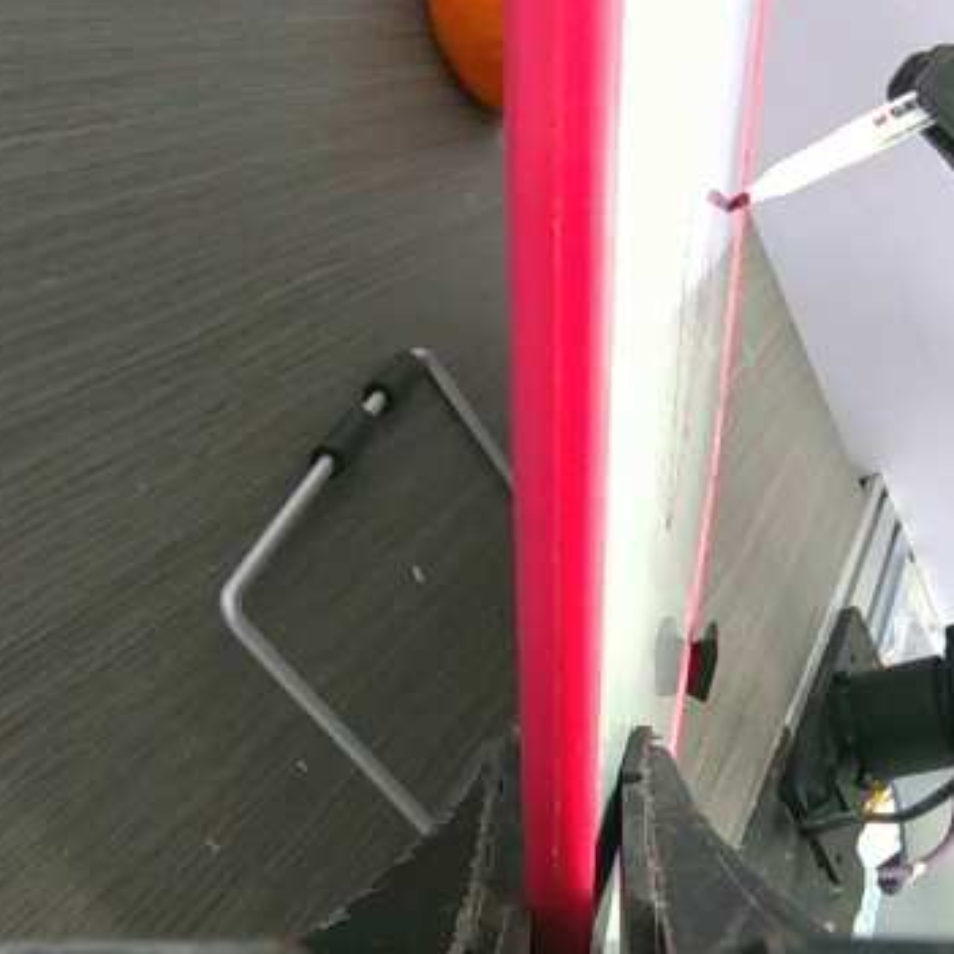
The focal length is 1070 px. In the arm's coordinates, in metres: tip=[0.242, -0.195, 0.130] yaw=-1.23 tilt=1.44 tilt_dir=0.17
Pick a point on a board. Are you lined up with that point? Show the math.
Board: pixel (623, 137)
Spot straight below the gripper: (84, 890)
Offset right in the picture ~ -0.077 m, ignoring height (the point only appears right of the landing spot because of the viewpoint)
Offset up in the picture ~ 0.003 m
Picture right, in the arm's axes = (cos(yaw), sin(yaw)) = (cos(-1.23), sin(-1.23)) = (0.334, -0.942)
Picture up, in the arm's axes = (-sin(yaw), cos(yaw)) = (0.942, 0.334)
Move = offset right * picture right + offset up * picture up = -0.077 * (0.334, -0.942) + 0.003 * (0.942, 0.334) = (-0.023, 0.074) m
Goal = tip + move = (0.242, -0.195) + (-0.023, 0.074) = (0.219, -0.121) m
Length of the move = sqrt((-0.023)**2 + 0.074**2) = 0.077 m
Lined up (within 0.02 m)? 0.077 >= 0.02, so no
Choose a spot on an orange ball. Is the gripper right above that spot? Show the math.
Orange ball: pixel (477, 44)
Spot straight below the gripper: (84, 890)
Offset right in the picture ~ 0.071 m
Offset up in the picture ~ 0.337 m
Picture right, in the arm's axes = (cos(yaw), sin(yaw)) = (cos(-1.23), sin(-1.23)) = (0.334, -0.942)
Picture up, in the arm's axes = (-sin(yaw), cos(yaw)) = (0.942, 0.334)
Move = offset right * picture right + offset up * picture up = 0.071 * (0.334, -0.942) + 0.337 * (0.942, 0.334) = (0.341, 0.046) m
Goal = tip + move = (0.242, -0.195) + (0.341, 0.046) = (0.583, -0.149) m
Length of the move = sqrt(0.341**2 + 0.046**2) = 0.344 m
Lined up (within 0.02 m)? 0.344 >= 0.02, so no
